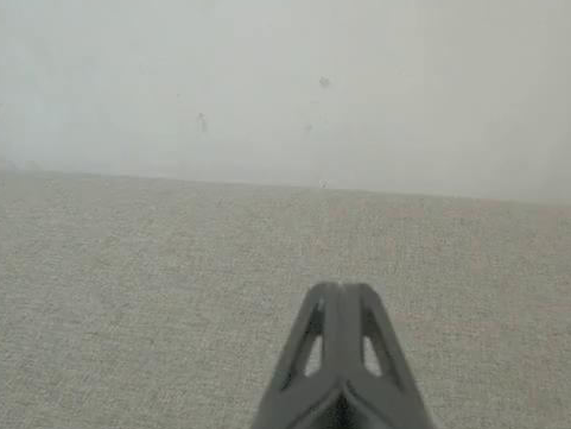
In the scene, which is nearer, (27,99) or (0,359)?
(0,359)

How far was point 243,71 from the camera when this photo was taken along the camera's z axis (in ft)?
1.884

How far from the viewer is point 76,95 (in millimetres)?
631

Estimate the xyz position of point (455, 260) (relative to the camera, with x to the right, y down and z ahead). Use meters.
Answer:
(0.108, 0.030, 0.366)

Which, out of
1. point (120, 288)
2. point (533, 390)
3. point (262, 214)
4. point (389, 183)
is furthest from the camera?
point (389, 183)

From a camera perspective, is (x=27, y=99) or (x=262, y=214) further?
(x=27, y=99)

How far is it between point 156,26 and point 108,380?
380 mm

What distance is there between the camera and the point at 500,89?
52.8cm

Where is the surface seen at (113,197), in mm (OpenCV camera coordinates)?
(-131, -12, 465)

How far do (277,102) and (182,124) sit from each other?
10.6 cm

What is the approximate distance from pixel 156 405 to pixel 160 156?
40.8 centimetres

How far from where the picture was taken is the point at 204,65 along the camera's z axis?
1.899 ft

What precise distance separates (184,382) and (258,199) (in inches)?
7.55

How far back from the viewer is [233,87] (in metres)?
0.585

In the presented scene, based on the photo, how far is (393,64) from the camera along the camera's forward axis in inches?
21.18

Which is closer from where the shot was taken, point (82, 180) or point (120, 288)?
point (120, 288)

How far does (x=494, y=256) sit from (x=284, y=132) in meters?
0.287

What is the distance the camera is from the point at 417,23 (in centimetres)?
51.3

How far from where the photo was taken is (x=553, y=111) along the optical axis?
1.725 feet

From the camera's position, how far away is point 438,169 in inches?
22.98

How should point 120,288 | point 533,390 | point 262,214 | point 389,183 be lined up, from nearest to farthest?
1. point 533,390
2. point 120,288
3. point 262,214
4. point 389,183

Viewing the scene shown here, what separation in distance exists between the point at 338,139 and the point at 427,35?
134 mm

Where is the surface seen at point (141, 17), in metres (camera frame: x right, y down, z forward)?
(-0.133, -0.184, 0.566)
